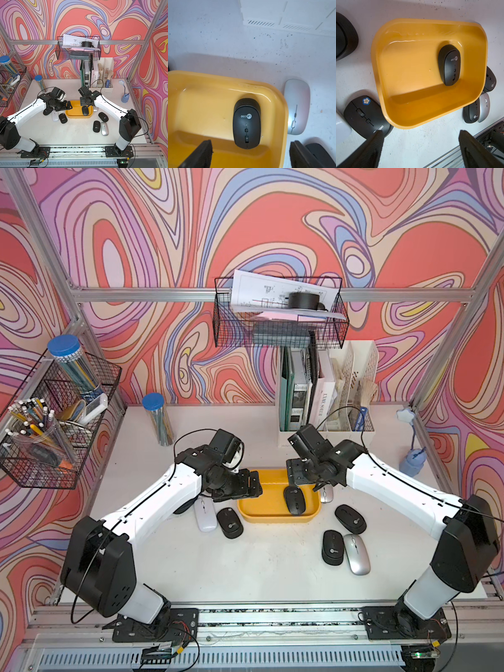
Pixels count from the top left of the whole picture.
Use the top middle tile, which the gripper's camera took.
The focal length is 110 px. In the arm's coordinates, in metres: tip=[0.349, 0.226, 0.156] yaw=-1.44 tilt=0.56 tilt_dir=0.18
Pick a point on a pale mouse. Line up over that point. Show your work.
Pale mouse: at (297, 106)
Where the gripper would land: (255, 119)
Gap right in the image ≈ 0.085 m
Gap up in the image ≈ 0.023 m
Image right, in the arm's axes = (cos(yaw), sin(yaw)) = (cos(-1.44), sin(-1.44)) = (0.130, -0.991)
Image up, in the arm's axes = (-sin(yaw), cos(yaw)) = (0.991, 0.130)
Move = gap right × image right + gap up × image up = 0.085 × (0.130, -0.991) + 0.023 × (0.991, 0.130) = (0.034, -0.081) m
Target = tip + move = (0.349, 0.226) + (0.034, -0.081) = (0.383, 0.145) m
Length of the move = √(0.034² + (-0.081)²) = 0.088 m
Lined up already (within 0.02 m)? 0.088 ≥ 0.02, so no
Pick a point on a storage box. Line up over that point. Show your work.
Storage box: at (188, 105)
Where the gripper would land: (255, 119)
Gap right in the image ≈ -0.156 m
Gap up in the image ≈ 0.021 m
Image right, in the arm's axes = (cos(yaw), sin(yaw)) = (cos(-1.44), sin(-1.44)) = (0.130, -0.991)
Image up, in the arm's axes = (-sin(yaw), cos(yaw)) = (0.991, 0.130)
Move = gap right × image right + gap up × image up = -0.156 × (0.130, -0.991) + 0.021 × (0.991, 0.130) = (0.001, 0.157) m
Target = tip + move = (0.349, 0.226) + (0.001, 0.157) = (0.350, 0.383) m
Length of the move = √(0.001² + 0.157²) = 0.157 m
Lined up already (within 0.02 m)? 0.157 ≥ 0.02, so no
